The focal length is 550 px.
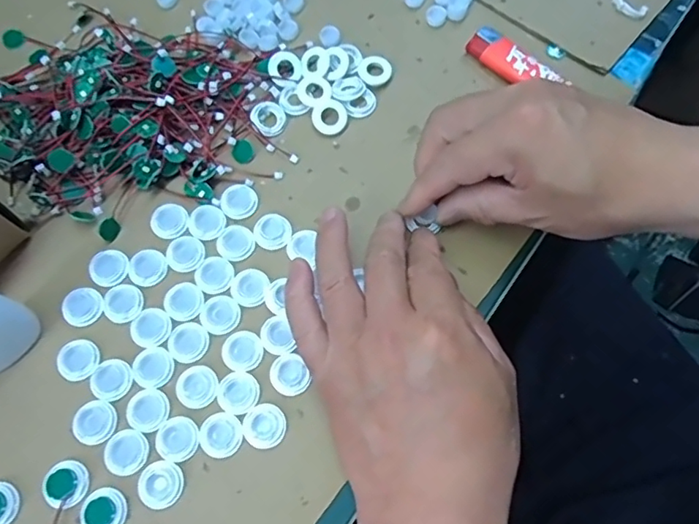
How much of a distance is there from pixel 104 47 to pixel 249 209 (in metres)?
0.149

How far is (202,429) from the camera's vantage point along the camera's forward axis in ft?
0.963

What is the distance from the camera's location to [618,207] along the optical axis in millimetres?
263

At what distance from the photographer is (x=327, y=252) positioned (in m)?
0.290

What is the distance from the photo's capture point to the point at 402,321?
26.0 cm

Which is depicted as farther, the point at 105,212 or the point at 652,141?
the point at 105,212

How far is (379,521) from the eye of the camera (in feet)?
0.840

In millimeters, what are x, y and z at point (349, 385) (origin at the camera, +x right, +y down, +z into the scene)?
(0, 60, 266)

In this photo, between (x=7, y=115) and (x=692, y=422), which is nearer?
(x=7, y=115)

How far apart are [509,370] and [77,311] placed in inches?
9.58

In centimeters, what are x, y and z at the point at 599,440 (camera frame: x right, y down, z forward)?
(19.4, 13.9, 42.5)

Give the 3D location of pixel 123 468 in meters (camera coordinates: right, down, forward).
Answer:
(-0.119, 0.109, 0.287)

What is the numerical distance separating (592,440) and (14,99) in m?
0.482

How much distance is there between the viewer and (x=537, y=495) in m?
0.398

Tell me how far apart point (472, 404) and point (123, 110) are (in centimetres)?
27.3

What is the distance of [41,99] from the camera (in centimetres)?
36.1

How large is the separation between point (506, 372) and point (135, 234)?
0.230 m

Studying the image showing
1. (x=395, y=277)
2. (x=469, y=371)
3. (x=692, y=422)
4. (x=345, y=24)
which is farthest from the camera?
(x=692, y=422)

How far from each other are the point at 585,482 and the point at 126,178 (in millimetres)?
391

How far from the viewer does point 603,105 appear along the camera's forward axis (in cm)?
26.9

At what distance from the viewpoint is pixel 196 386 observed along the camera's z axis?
11.91 inches

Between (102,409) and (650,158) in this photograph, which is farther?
(102,409)

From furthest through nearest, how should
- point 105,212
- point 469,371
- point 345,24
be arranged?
point 345,24, point 105,212, point 469,371
